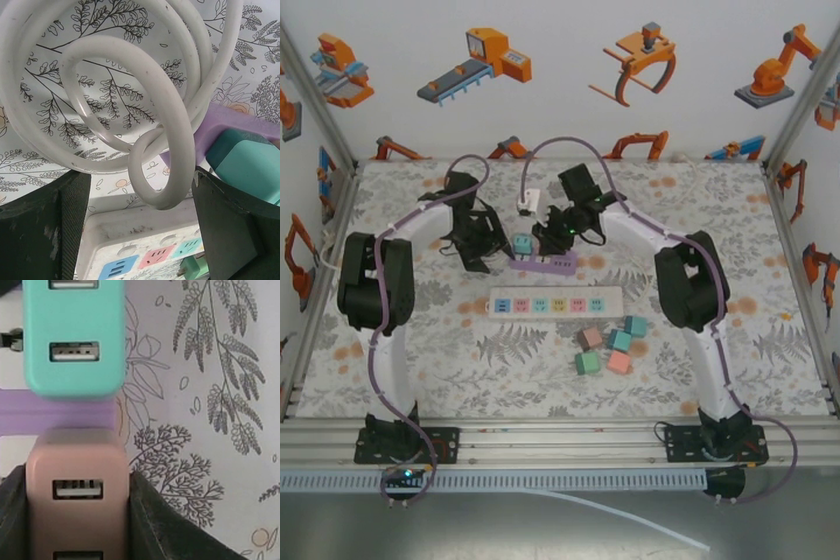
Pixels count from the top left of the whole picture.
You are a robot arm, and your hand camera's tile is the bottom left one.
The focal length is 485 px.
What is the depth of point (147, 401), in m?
0.20
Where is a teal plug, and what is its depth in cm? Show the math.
Pixel: (74, 316)
Endpoints: (25, 319), (125, 317)
Size in the image = sqrt((125 - 25)**2 + (319 - 317)**2) = 100 px
Actual size ~ 2.5 cm
Depth = focal length * actual size / size in the image = 485 * 2.5 / 100 = 12.1 cm
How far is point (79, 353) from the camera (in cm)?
12.4
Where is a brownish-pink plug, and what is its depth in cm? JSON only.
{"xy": [75, 533], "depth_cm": 9.3}
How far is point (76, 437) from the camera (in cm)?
13.2
